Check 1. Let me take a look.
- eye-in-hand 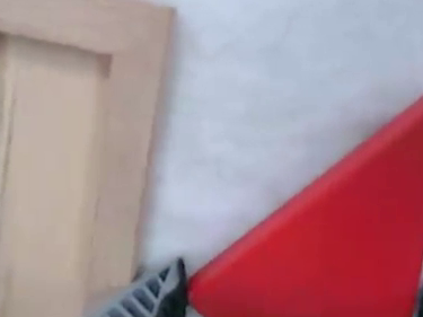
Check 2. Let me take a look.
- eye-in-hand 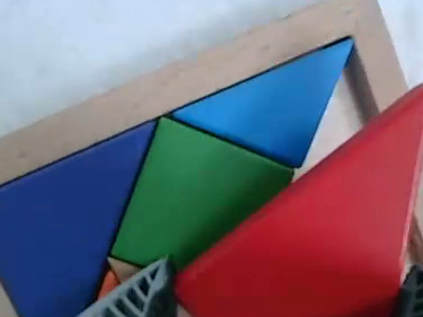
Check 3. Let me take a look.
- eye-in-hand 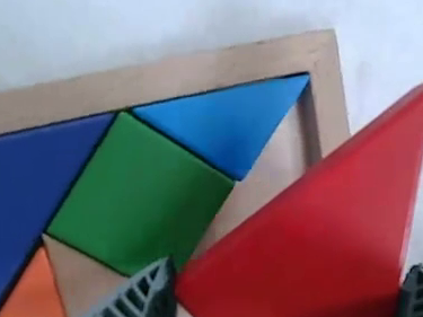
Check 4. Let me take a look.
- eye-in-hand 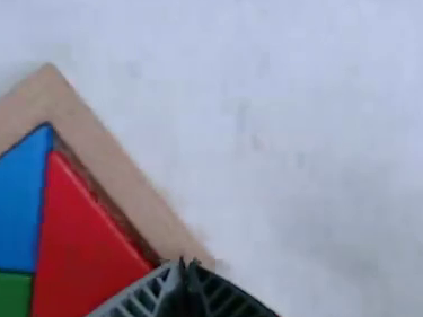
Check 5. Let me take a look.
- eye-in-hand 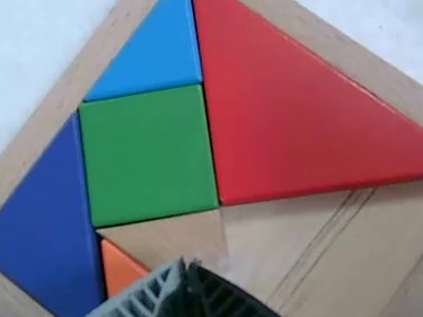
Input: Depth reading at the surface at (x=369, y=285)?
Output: 13.8 cm
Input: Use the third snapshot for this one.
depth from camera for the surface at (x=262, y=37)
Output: 14.7 cm
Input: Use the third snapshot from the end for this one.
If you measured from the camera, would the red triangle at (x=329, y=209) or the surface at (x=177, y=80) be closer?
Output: the red triangle at (x=329, y=209)
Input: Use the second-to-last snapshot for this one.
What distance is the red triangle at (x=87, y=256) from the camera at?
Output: 11.7 cm
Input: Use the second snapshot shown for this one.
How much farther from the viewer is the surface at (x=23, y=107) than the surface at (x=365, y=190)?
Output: 2.3 cm
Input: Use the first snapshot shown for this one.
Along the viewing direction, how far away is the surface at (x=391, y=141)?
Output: 9.6 cm
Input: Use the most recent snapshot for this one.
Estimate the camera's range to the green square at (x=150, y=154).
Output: 14.1 cm
